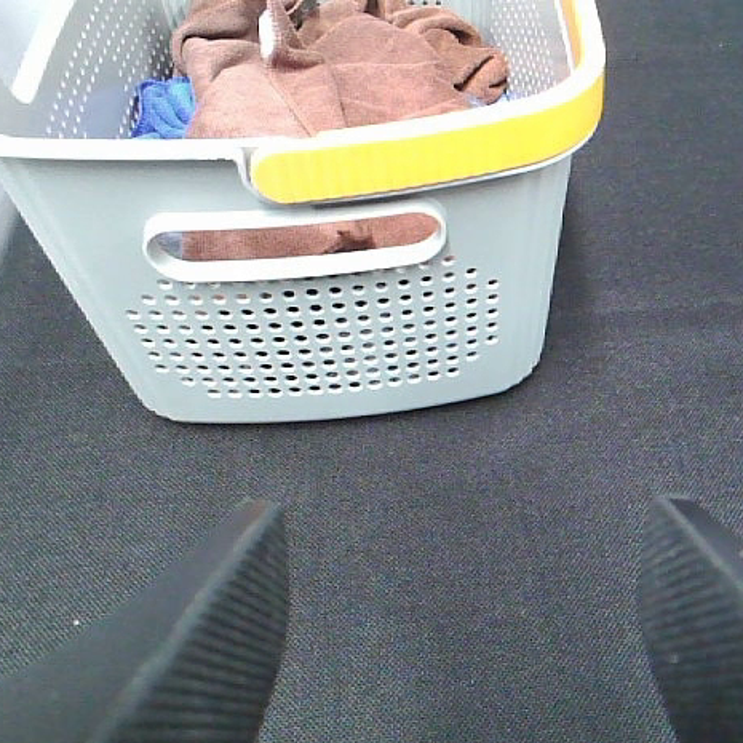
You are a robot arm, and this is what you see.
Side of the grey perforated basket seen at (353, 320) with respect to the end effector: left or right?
left
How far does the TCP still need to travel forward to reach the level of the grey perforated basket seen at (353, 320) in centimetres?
approximately 24.8 cm
